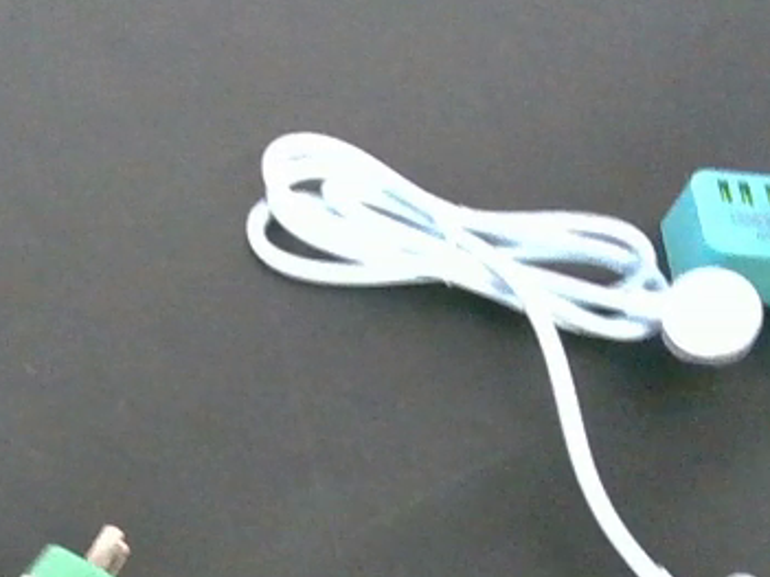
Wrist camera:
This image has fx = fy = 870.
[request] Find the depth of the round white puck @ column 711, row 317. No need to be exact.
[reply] 34 centimetres
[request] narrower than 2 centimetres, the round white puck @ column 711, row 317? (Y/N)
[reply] N
